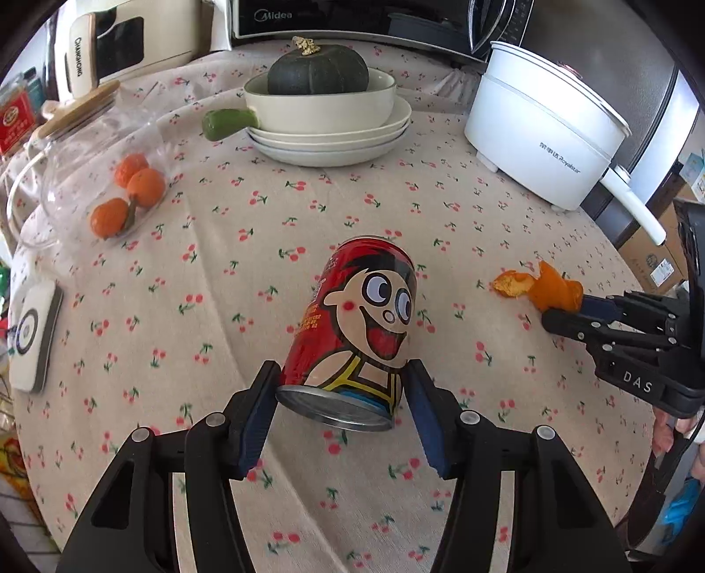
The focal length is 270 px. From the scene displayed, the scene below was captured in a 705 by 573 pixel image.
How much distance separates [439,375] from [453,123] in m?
0.39

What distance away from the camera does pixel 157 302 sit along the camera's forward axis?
0.14 meters

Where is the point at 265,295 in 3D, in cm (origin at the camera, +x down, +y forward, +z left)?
(-0.1, 15.6, 4.7)

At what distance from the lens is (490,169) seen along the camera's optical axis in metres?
0.28

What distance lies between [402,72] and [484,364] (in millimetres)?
395

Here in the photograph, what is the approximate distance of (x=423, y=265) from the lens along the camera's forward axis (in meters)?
0.18

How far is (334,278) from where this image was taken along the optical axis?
0.371ft

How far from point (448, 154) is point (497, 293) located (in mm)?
202

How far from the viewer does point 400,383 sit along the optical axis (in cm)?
10.3

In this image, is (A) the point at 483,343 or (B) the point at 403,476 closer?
(B) the point at 403,476

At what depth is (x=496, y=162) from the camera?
0.27 meters

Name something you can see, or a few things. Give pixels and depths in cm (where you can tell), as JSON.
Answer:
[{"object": "table", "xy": [229, 281], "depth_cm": 15.8}, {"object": "microwave", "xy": [360, 19]}]

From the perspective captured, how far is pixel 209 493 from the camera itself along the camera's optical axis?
45mm

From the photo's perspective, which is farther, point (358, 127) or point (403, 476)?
point (358, 127)

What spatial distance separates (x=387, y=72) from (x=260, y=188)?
273 mm

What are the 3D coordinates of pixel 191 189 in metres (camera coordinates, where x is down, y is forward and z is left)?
(-0.095, 0.197, 0.135)

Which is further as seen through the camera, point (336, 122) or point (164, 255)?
point (336, 122)

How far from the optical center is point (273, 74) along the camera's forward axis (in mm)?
180
